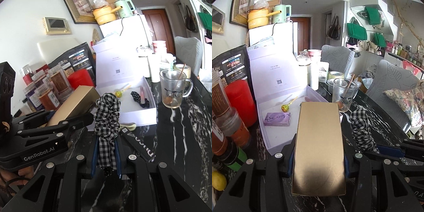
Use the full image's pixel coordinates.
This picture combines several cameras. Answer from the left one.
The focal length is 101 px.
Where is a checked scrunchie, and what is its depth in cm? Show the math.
Position in the image: (107, 117)
Edge pixels: (94, 131), (119, 131)
Span in pixels = 119 - 94 = 25 px
Physical span: about 2.9 cm
Distance = focal length * physical span / span in pixels = 101 * 2.9 / 25 = 11.7 cm
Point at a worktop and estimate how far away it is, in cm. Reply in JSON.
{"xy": [190, 130], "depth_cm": 20.0}
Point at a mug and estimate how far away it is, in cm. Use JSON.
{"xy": [173, 88], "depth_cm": 22.8}
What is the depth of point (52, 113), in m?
0.153
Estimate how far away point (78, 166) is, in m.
0.069
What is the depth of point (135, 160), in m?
0.074
